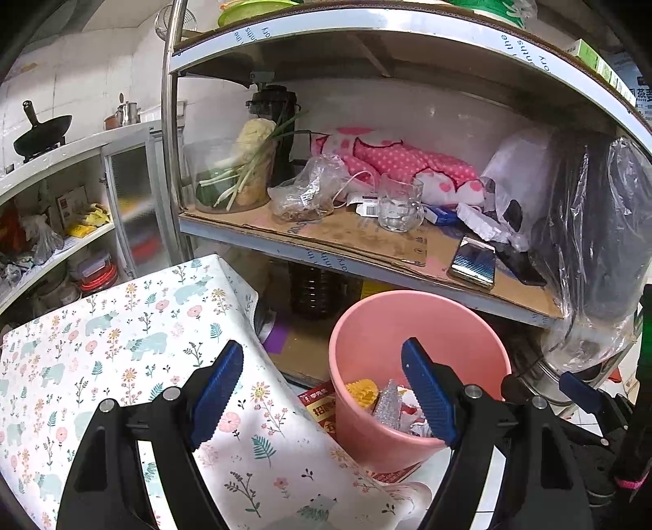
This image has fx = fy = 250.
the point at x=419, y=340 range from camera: 0.35 m
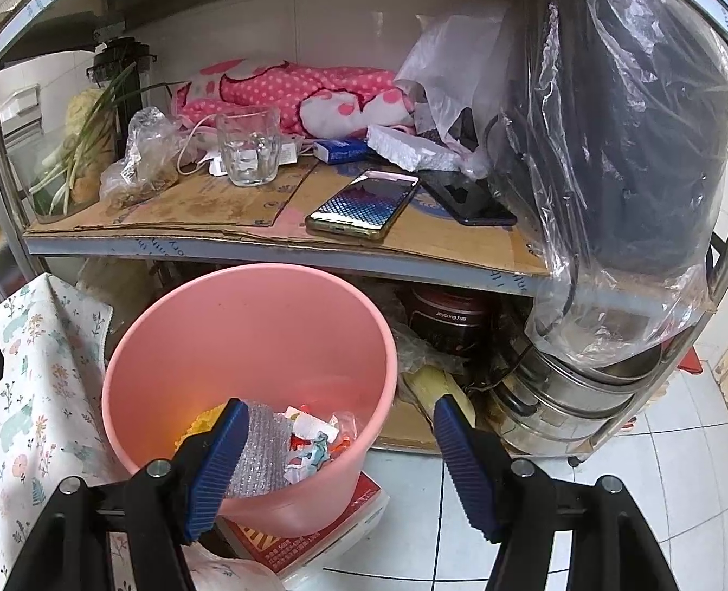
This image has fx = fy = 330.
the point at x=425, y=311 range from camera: 0.60 m
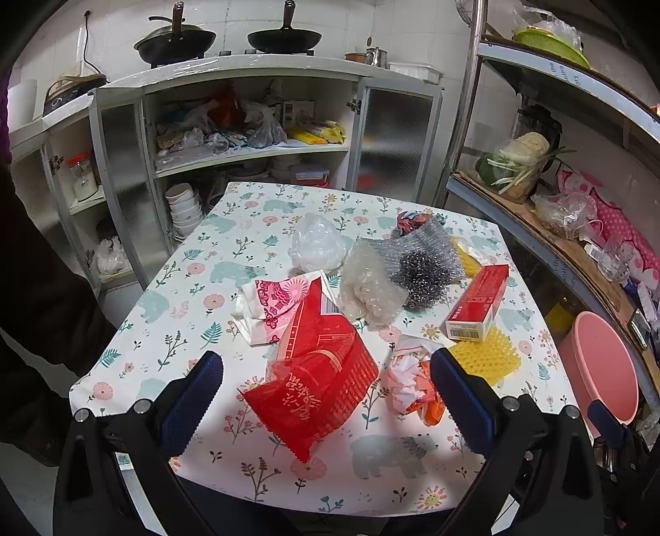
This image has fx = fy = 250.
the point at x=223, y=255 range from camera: 0.29 m
